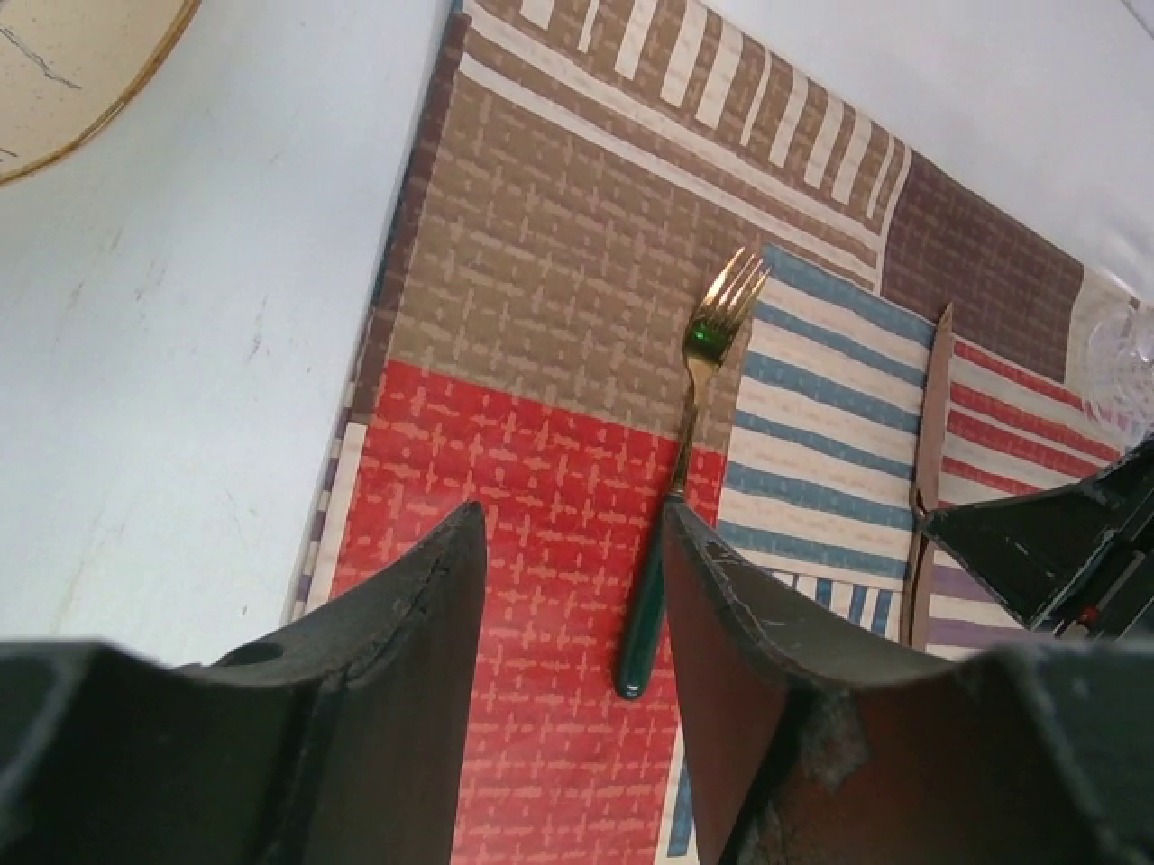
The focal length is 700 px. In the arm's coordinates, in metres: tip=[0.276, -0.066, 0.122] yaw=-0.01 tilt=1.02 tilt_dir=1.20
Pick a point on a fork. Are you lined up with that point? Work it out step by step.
Fork: at (714, 323)
Where the gripper would land, going straight down: (421, 501)
Gap right in the picture ≈ 0.130 m
Gap up in the picture ≈ 0.074 m
Picture right, in the arm's axes = (cos(yaw), sin(yaw)) = (cos(-0.01), sin(-0.01)) = (1.000, -0.010)
Picture up, in the arm's axes = (-sin(yaw), cos(yaw)) = (0.010, 1.000)
Move = gap right * picture right + gap up * picture up = 0.130 * (1.000, -0.010) + 0.074 * (0.010, 1.000) = (0.131, 0.073) m
Goal = tip + move = (0.276, -0.066) + (0.131, 0.073) = (0.407, 0.007) m
Distance to move = sqrt(0.131^2 + 0.073^2) = 0.150 m
Lined up (within 0.02 m)? 0.150 >= 0.02, so no
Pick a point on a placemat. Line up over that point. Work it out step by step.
Placemat: at (610, 143)
Where the gripper would land, going straight down: (421, 501)
Gap right in the picture ≈ 0.078 m
Gap up in the picture ≈ 0.144 m
Picture right, in the arm's axes = (cos(yaw), sin(yaw)) = (cos(-0.01), sin(-0.01)) = (1.000, -0.010)
Picture up, in the arm's axes = (-sin(yaw), cos(yaw)) = (0.010, 1.000)
Move = gap right * picture right + gap up * picture up = 0.078 * (1.000, -0.010) + 0.144 * (0.010, 1.000) = (0.079, 0.143) m
Goal = tip + move = (0.276, -0.066) + (0.079, 0.143) = (0.355, 0.077) m
Distance to move = sqrt(0.079^2 + 0.143^2) = 0.163 m
Lined up before moving (within 0.02 m)? 0.163 >= 0.02, so no
